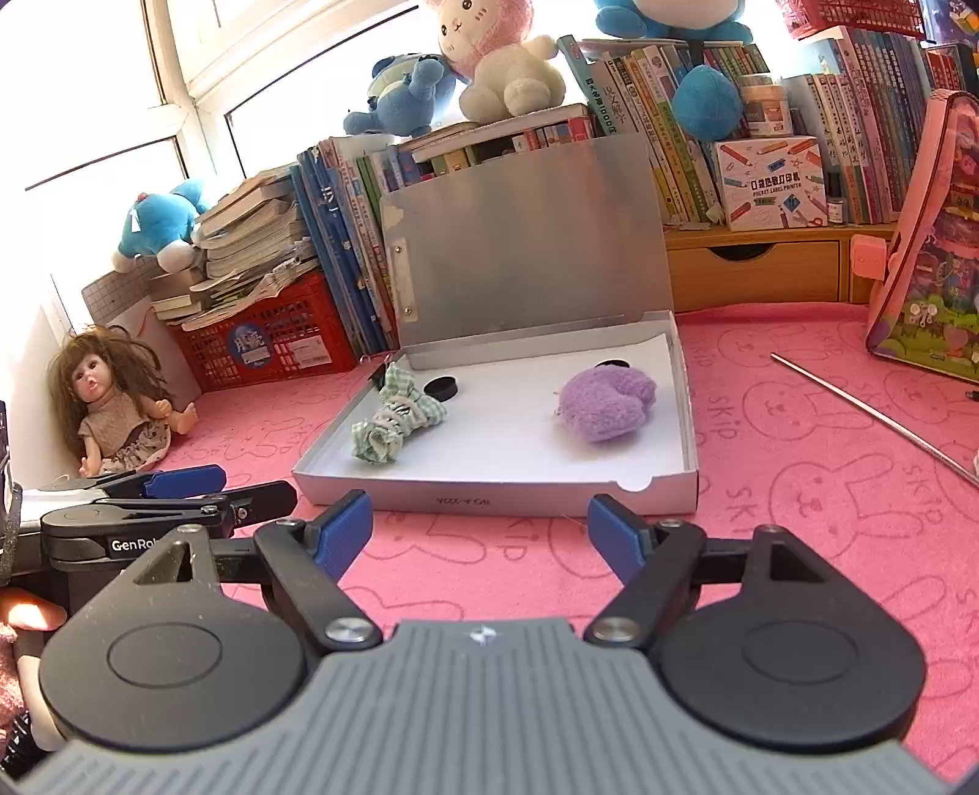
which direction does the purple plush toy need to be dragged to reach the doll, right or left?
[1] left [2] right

[1] left

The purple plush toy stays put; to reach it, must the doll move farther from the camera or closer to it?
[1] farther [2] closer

[2] closer

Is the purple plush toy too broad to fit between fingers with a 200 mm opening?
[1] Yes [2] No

[2] No

